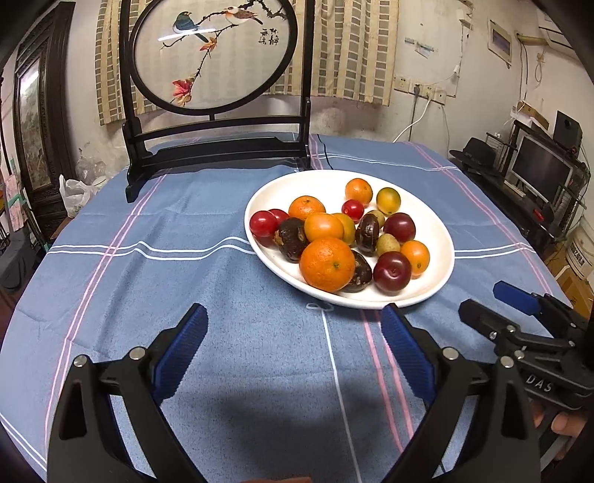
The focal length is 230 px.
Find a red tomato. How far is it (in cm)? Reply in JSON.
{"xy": [263, 222], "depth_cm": 23.1}
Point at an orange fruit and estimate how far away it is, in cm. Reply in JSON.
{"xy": [326, 262], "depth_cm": 16.8}
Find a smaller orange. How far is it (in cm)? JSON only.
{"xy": [415, 250], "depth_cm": 20.9}
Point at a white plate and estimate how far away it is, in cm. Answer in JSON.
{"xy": [326, 185], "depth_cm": 34.5}
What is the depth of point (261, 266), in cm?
24.0
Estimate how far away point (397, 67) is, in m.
0.79
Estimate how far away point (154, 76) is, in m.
0.26
